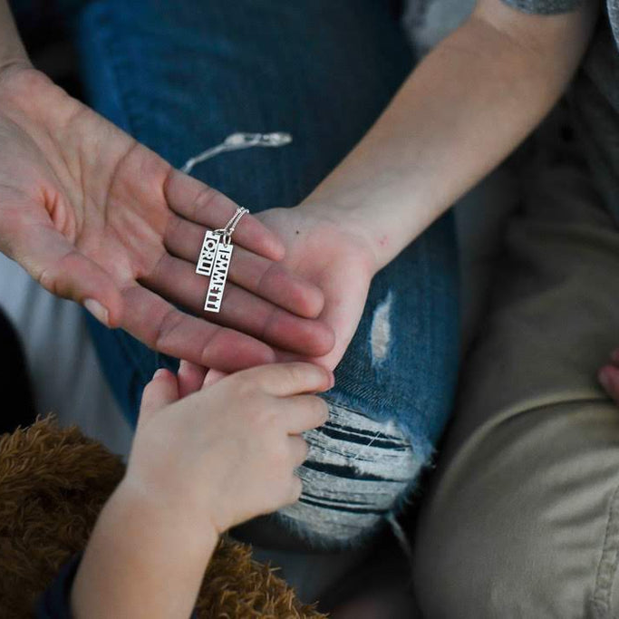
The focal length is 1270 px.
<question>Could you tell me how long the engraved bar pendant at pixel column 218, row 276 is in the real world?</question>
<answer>3.0 centimeters</answer>
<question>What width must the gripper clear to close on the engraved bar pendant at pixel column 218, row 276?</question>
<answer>0.7 centimeters</answer>
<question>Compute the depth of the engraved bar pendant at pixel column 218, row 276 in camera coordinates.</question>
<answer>55.0 centimeters</answer>
